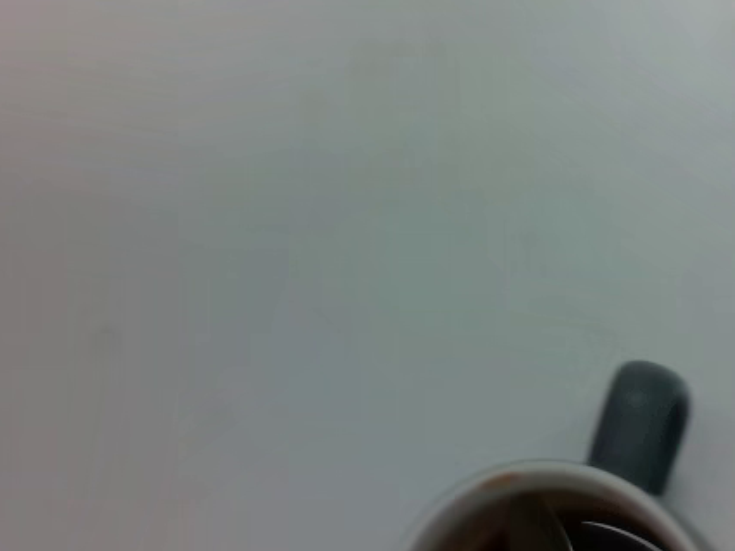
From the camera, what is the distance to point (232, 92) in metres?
0.418

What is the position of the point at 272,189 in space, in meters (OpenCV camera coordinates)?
(-0.036, -0.033, 0.397)

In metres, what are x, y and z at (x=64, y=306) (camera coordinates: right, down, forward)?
(-0.115, 0.012, 0.406)

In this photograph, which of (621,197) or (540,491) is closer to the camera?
(540,491)

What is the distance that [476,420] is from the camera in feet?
1.127

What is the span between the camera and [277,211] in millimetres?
393

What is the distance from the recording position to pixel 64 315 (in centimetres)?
40.4

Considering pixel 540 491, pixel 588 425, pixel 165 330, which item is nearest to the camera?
pixel 540 491

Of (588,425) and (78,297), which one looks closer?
(588,425)

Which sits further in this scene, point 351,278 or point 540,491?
point 351,278

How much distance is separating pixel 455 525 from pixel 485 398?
9.2cm

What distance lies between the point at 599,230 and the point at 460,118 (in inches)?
2.68

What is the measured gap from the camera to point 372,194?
0.384 metres

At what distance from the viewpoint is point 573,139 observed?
0.369m

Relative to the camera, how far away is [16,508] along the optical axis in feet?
1.252

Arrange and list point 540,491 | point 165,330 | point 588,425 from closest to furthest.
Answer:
point 540,491, point 588,425, point 165,330

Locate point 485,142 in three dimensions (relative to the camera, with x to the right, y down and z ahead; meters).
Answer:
(0.042, -0.048, 0.378)

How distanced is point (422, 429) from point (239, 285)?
89 millimetres

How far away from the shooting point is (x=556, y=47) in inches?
15.10

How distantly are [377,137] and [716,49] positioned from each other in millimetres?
124

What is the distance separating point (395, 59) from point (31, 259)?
0.532 ft

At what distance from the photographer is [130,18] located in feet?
1.464

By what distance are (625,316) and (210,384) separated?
146mm
